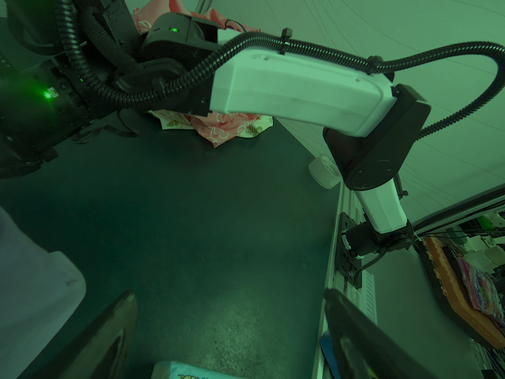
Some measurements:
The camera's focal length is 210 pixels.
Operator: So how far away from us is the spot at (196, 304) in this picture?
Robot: About 270 millimetres.
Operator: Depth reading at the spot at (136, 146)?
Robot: Maybe 331 millimetres.
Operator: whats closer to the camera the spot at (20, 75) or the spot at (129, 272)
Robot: The spot at (20, 75) sits closer.
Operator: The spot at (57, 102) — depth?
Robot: It's 134 millimetres away.
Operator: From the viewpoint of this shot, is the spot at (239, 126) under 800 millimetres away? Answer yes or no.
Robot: Yes
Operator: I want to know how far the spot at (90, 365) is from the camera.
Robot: About 61 millimetres.
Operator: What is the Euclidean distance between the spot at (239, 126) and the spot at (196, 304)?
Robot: Straight line: 339 millimetres.
